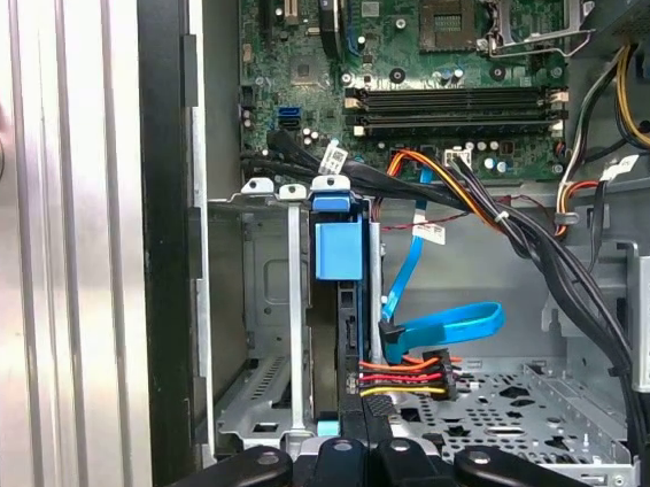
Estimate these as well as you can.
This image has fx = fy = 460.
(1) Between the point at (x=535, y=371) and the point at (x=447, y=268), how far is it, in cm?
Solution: 10.5
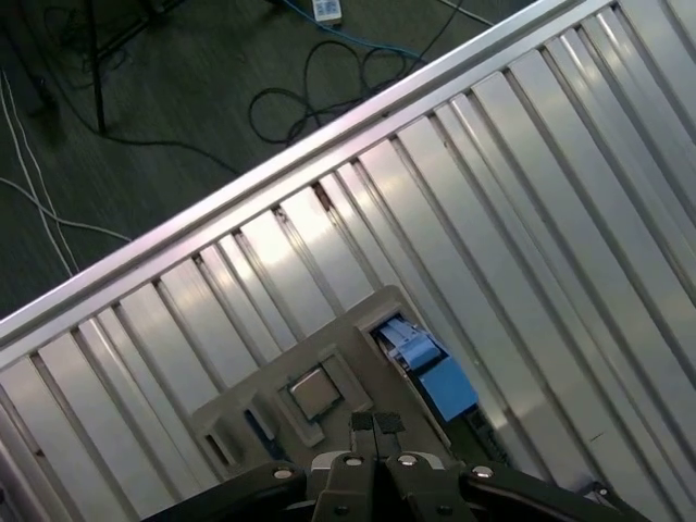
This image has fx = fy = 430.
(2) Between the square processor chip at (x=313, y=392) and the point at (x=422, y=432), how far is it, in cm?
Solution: 9.9
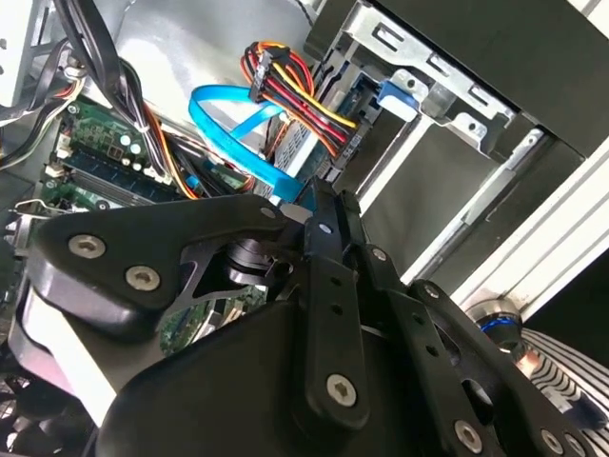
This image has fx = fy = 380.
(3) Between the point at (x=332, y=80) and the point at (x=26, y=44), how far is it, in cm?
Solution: 13.6
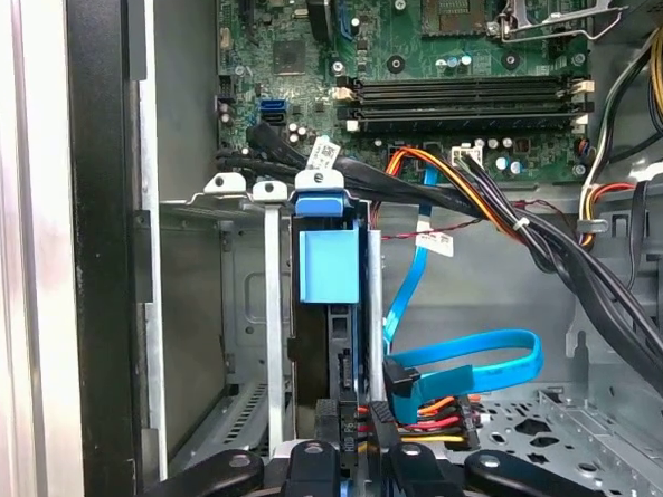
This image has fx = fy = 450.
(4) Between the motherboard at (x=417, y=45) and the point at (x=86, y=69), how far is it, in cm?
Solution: 21.7
